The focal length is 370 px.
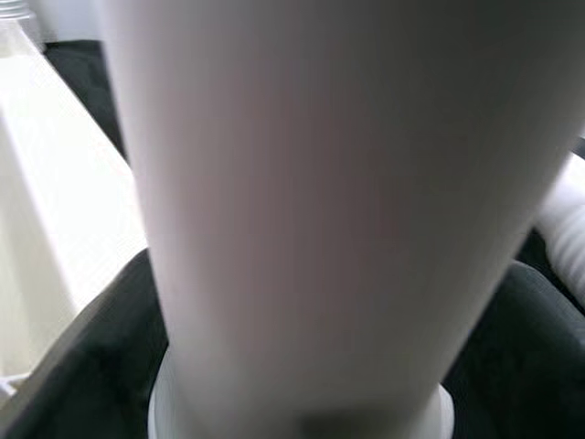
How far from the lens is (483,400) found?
65 mm

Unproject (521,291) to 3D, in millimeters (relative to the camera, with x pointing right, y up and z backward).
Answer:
(40, -13, -63)

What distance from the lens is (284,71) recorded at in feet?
0.135

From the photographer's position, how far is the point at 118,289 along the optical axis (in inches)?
2.55

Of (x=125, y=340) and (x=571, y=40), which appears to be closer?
(x=571, y=40)

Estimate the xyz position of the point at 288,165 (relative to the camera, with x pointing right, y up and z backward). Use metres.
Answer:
(0.000, 0.006, -0.046)

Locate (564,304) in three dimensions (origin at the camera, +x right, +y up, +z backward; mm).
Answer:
(46, -15, -61)

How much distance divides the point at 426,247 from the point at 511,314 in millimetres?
27

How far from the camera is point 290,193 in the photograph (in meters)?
0.047

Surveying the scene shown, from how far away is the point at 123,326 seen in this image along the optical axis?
60 mm

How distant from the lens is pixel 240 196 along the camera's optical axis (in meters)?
0.049

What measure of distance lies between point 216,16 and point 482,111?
3.1 cm

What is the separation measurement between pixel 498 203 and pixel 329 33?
3.1 cm

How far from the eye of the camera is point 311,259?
0.052 metres

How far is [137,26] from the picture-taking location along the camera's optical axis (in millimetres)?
44

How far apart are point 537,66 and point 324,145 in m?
0.024

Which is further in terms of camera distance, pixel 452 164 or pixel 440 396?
pixel 440 396

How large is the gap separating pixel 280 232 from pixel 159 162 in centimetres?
2.0

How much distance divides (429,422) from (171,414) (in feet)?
0.152

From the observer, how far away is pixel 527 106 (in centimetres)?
4.1
